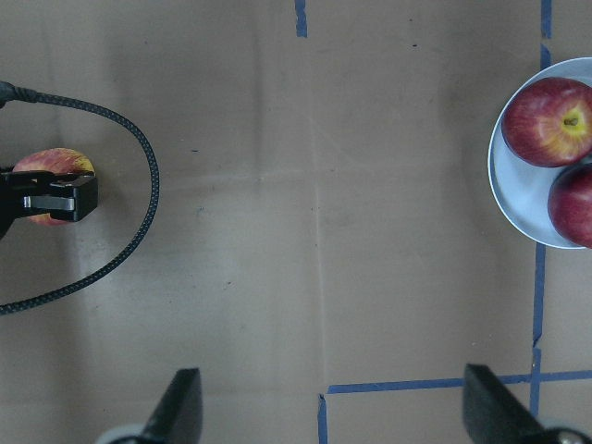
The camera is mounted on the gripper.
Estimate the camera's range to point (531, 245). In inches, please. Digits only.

17.5

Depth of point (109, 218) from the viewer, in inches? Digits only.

17.4

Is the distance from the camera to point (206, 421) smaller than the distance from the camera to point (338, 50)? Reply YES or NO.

NO

